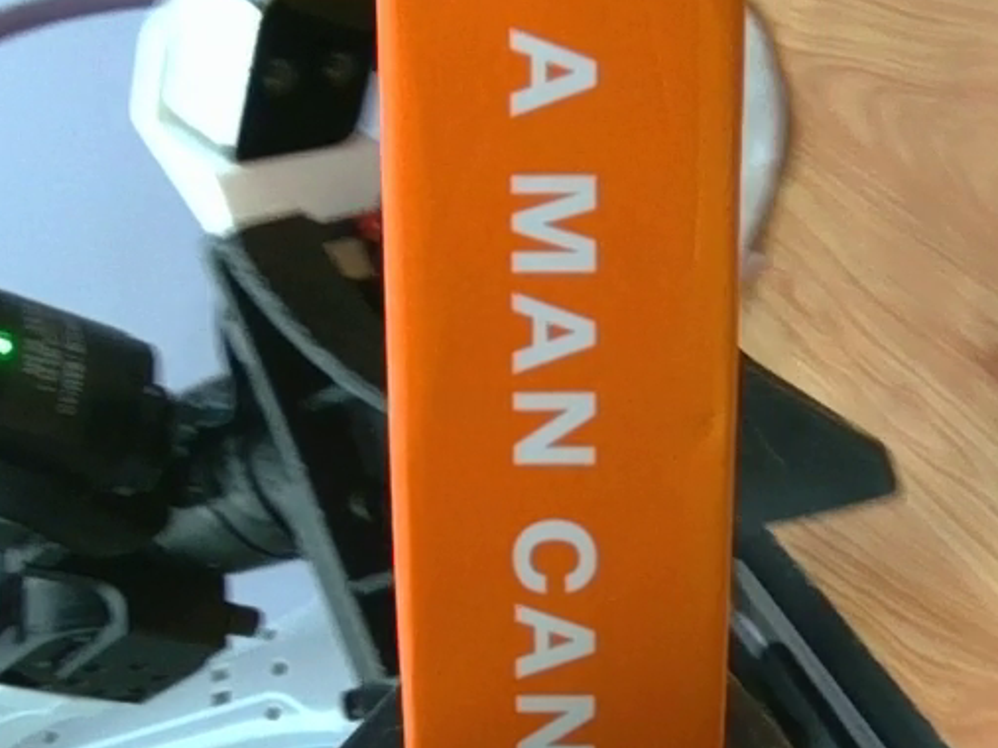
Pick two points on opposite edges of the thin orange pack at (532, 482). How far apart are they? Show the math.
Physical size ≈ 2.5 cm
Edge pixels: (392, 482), (731, 482)
Apparent size = 731 − 392 = 339 px
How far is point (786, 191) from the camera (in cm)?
53.3
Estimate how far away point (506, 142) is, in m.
0.09
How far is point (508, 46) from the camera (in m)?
0.09
